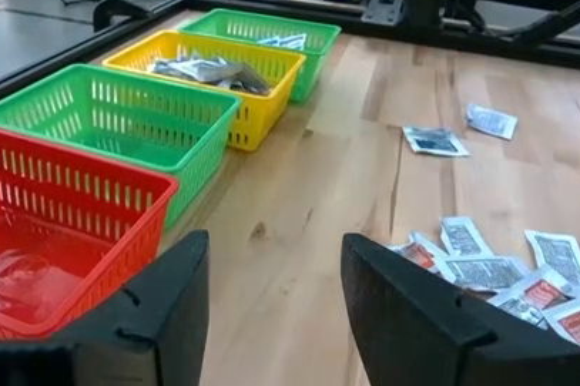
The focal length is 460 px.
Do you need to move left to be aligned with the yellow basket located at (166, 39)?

Yes.

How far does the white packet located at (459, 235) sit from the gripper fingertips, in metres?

About 0.267 metres.

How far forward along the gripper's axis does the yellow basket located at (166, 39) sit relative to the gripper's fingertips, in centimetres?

About 43.3 centimetres.

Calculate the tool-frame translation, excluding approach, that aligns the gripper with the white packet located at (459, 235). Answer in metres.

0.148 metres to the right, 0.100 metres down.

